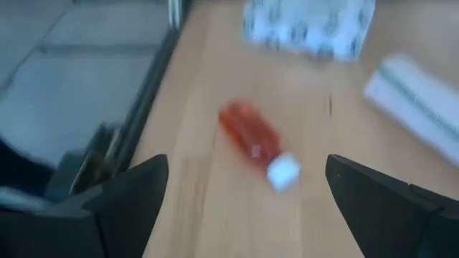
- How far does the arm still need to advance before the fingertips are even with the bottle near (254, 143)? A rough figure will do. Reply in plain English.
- Looks like 127 millimetres.
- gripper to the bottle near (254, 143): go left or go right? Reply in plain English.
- Right, no doubt.
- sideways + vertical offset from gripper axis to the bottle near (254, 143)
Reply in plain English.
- You'd move 16 millimetres to the right and 44 millimetres down.
